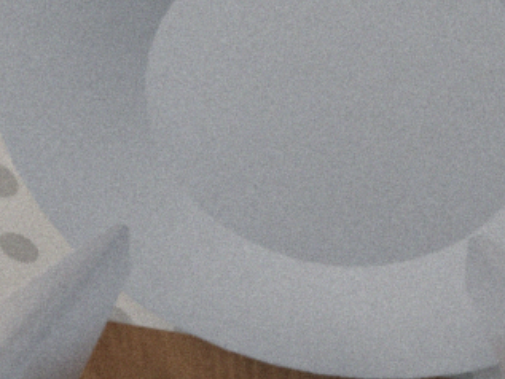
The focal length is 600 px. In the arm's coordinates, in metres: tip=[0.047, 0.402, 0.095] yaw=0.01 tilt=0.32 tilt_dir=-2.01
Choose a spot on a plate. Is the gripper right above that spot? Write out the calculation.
Plate: pixel (351, 72)
Spot straight below the gripper: (332, 93)
Error right in the picture ≈ 0.005 m
Error up in the picture ≈ 0.007 m
Picture right, in the arm's axes = (cos(yaw), sin(yaw)) = (cos(0.01), sin(0.01)) = (1.000, 0.010)
Picture up, in the arm's axes = (-sin(yaw), cos(yaw)) = (-0.010, 1.000)
Move = error right · picture right + error up · picture up = 0.005 · (1.000, 0.010) + 0.007 · (-0.010, 1.000) = (0.005, 0.007) m
Target = tip + move = (0.047, 0.402) + (0.005, 0.007) = (0.052, 0.409) m
Distance to move = √(0.005² + 0.007²) = 0.009 m
Lined up (within 0.02 m)? 0.009 < 0.02, so yes
